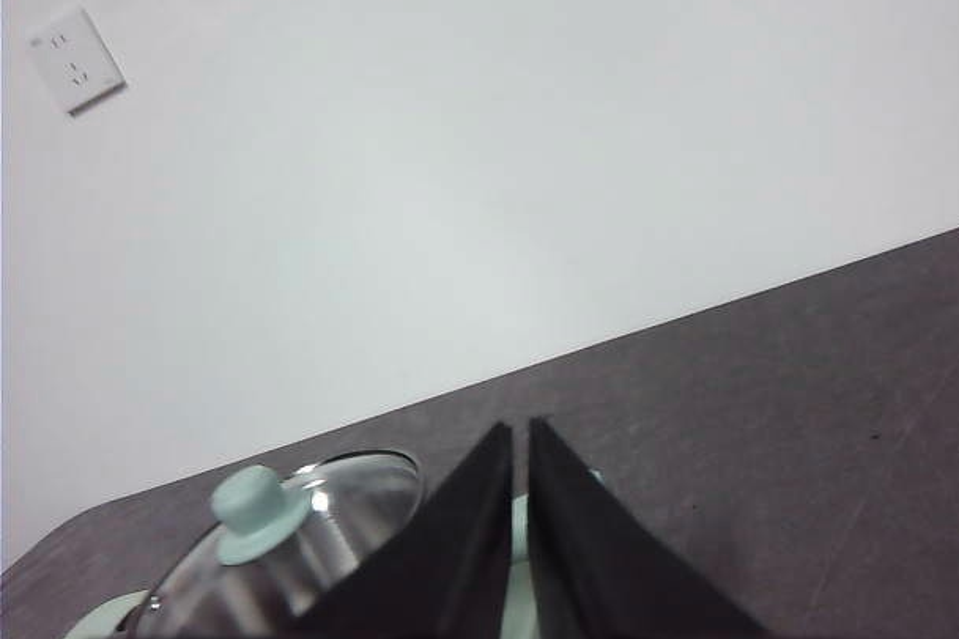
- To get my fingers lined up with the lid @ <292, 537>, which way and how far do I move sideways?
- 10.6 cm to the left
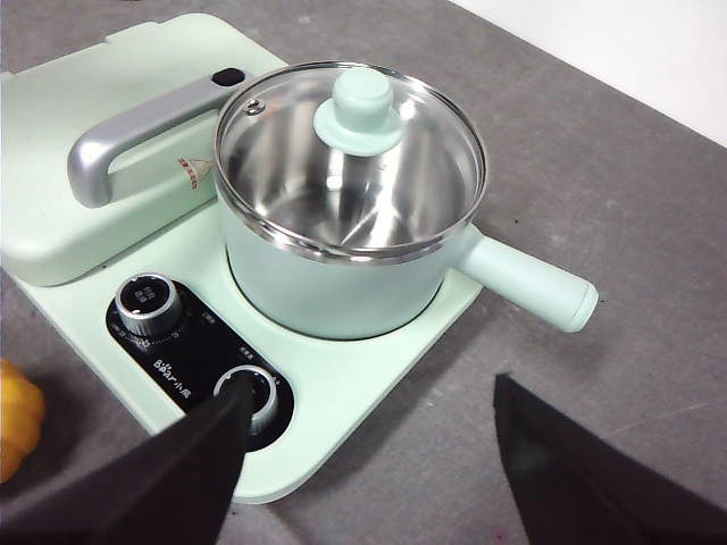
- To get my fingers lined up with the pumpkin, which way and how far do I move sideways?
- 19.9 cm to the left
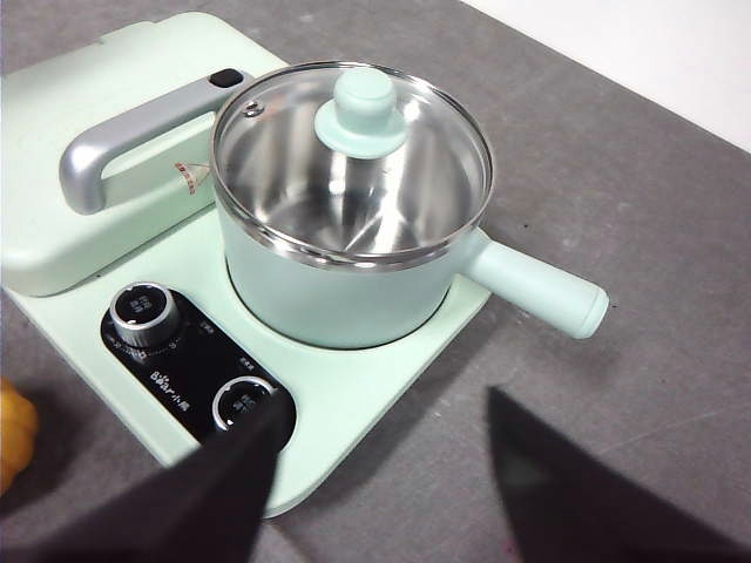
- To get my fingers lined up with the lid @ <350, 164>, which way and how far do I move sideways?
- 1.9 cm to the left
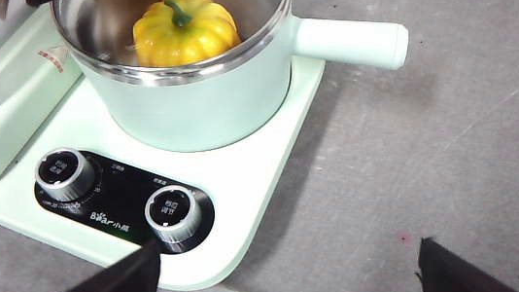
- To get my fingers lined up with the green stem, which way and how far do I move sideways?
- 8.0 cm to the left
